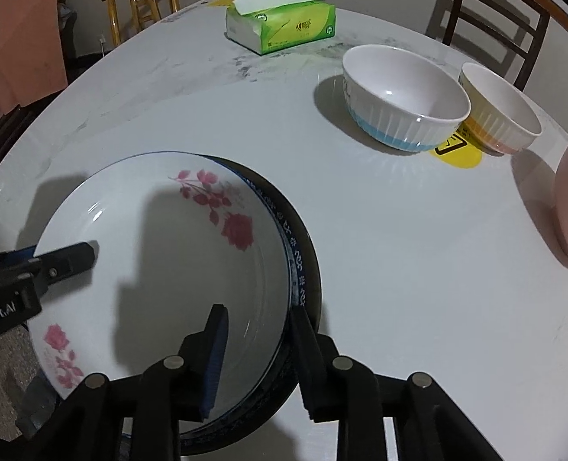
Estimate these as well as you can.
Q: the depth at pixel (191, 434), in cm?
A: Estimated at 9.1 centimeters.
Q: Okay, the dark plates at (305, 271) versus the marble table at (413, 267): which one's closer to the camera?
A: The dark plates, it seems.
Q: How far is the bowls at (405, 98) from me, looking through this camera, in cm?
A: Depth: 22.9 centimeters.
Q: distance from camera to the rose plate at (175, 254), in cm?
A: About 16.5 centimeters from the camera.
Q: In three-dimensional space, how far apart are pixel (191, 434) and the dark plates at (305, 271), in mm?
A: About 99 millimeters, straight-line.
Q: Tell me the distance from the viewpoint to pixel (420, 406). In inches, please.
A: Close to 2.2 inches.
